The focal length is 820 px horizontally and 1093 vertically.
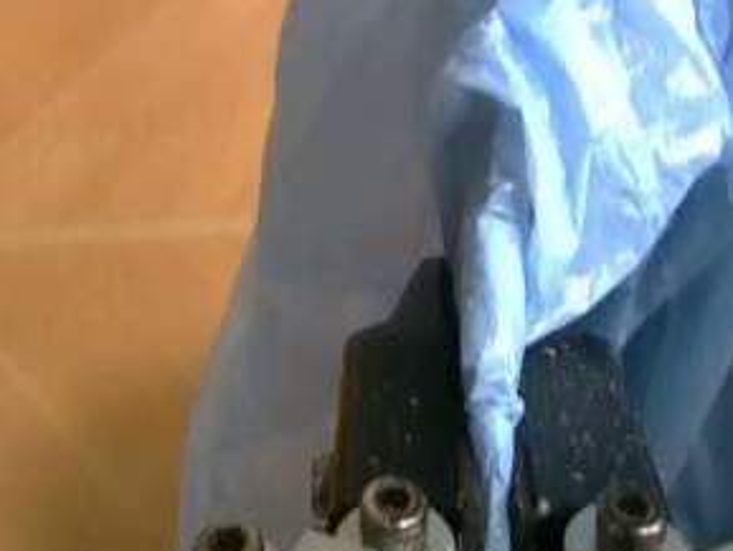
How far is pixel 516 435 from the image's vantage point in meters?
0.101

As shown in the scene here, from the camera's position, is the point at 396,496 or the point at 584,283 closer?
the point at 396,496

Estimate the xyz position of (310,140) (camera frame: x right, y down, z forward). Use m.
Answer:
(-0.010, -0.018, 0.147)

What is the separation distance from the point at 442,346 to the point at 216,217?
0.426 meters

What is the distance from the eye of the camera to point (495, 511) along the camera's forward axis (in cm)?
9.6

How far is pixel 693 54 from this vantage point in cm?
11.9

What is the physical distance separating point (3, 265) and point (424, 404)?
0.447 m

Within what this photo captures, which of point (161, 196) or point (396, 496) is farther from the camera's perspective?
point (161, 196)

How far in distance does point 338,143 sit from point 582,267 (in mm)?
46

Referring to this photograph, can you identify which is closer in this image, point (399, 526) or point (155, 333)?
point (399, 526)

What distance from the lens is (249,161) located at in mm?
549

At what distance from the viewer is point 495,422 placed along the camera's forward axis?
98 millimetres

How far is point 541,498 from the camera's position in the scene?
3.58 inches

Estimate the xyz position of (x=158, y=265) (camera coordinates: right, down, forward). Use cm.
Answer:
(-12.4, -0.4, 50.3)

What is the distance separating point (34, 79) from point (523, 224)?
0.520 m

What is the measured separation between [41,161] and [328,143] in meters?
0.435

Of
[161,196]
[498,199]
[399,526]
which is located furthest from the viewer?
[161,196]

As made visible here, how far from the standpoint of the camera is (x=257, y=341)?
161 millimetres

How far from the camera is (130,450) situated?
44.7cm

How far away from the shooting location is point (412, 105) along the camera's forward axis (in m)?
0.128

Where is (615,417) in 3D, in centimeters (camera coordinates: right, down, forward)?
(3.1, 1.3, 10.2)

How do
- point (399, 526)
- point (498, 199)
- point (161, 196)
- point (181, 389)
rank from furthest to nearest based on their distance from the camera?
point (161, 196) > point (181, 389) > point (498, 199) > point (399, 526)
